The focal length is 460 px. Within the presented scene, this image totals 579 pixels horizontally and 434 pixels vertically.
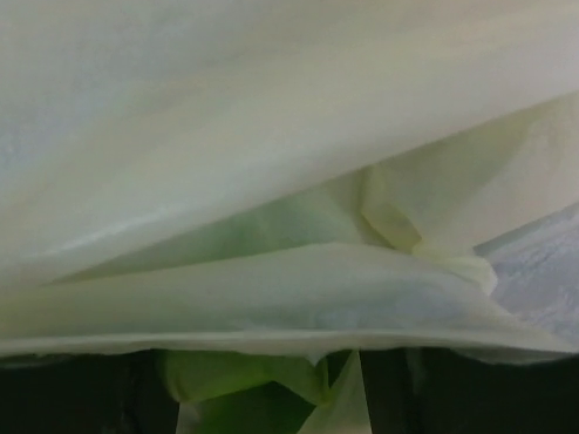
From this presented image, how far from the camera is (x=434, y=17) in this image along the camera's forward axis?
0.157 meters

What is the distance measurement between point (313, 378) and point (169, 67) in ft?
0.322

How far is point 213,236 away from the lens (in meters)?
0.125

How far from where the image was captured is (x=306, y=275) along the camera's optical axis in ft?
0.352

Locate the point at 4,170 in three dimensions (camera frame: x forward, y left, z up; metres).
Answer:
(0.130, 0.083, 0.013)

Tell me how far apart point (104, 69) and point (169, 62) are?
0.019 m

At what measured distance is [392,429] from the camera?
0.334 feet

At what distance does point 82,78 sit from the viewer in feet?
0.430

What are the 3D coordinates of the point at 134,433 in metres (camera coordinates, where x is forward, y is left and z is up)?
(0.086, 0.029, -0.040)

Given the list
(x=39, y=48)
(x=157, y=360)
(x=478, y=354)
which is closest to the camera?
(x=478, y=354)

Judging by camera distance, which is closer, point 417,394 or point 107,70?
point 417,394

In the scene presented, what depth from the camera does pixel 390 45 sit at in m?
0.153

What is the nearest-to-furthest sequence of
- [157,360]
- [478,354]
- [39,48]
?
1. [478,354]
2. [157,360]
3. [39,48]

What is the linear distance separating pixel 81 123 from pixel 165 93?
0.087ft

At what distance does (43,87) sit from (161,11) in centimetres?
4.1

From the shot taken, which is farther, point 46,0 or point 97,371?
point 46,0

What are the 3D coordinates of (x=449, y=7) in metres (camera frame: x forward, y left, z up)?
(0.158, -0.056, 0.074)

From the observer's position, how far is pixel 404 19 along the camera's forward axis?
0.505ft

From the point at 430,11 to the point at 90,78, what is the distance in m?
0.115

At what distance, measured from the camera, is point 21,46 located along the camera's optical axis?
0.125 metres

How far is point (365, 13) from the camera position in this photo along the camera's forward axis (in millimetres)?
150

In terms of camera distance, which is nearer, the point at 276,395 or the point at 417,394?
the point at 417,394

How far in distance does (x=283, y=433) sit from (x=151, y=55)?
117mm
